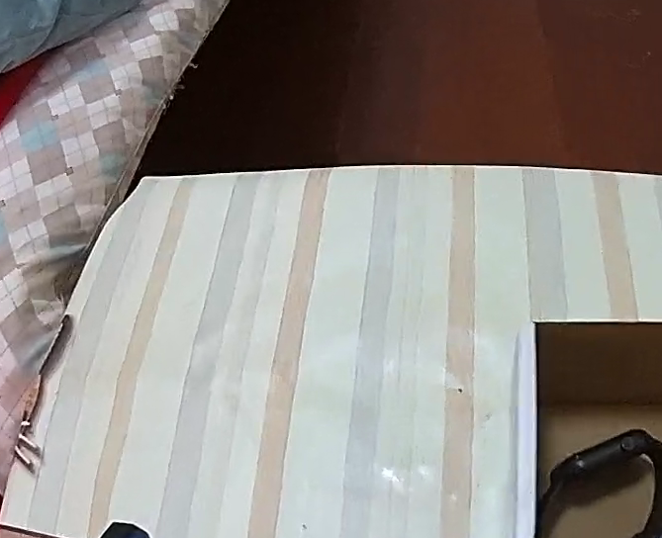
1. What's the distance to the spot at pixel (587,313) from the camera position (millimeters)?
271 mm or so.
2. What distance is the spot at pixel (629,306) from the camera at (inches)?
I'd say 10.6 in.
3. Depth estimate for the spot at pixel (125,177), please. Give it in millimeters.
The camera is 474 mm from the spot at pixel (125,177).
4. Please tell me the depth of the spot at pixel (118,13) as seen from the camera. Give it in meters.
Somewhere near 0.510 m.
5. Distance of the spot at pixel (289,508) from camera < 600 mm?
yes
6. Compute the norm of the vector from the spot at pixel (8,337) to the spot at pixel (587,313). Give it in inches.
Roughly 13.2 in in a straight line.
